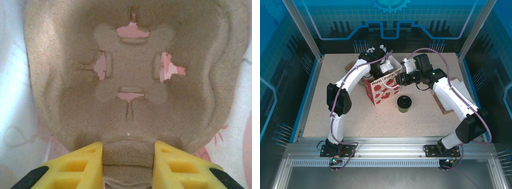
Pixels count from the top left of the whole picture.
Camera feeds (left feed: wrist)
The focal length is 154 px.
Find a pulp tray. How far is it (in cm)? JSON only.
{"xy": [134, 59], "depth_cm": 11.4}
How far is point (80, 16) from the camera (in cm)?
8.5
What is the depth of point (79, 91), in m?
0.101
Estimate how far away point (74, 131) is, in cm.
9.3
